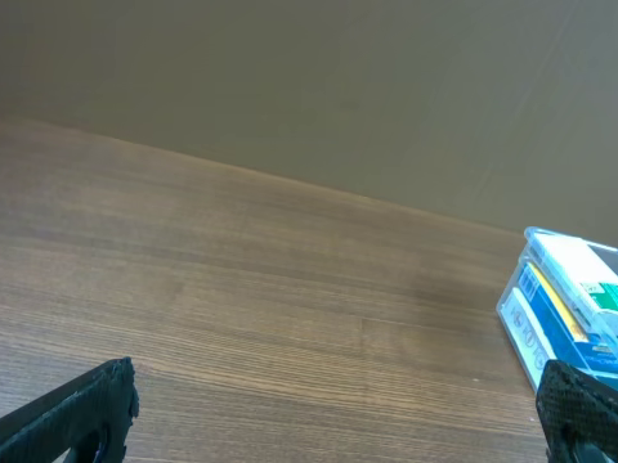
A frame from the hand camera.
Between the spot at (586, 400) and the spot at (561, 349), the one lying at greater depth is the spot at (561, 349).
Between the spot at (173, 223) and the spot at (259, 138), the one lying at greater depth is the spot at (259, 138).
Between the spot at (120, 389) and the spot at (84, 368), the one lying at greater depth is the spot at (84, 368).
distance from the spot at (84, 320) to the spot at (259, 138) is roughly fourteen inches
